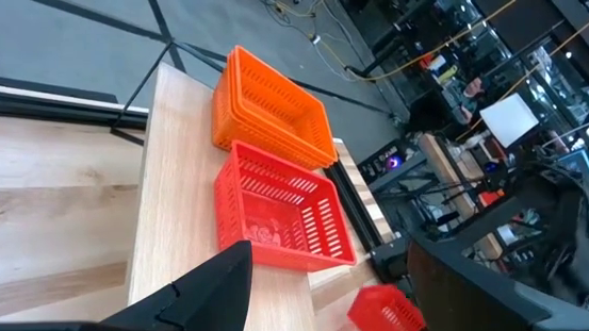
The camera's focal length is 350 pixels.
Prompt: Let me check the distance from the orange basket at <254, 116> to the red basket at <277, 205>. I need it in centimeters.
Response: That's roughly 11.3 cm.

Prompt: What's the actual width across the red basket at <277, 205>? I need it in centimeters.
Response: Close to 15.5 cm.

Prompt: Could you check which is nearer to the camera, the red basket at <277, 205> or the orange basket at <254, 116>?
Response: The nearer one is the orange basket.

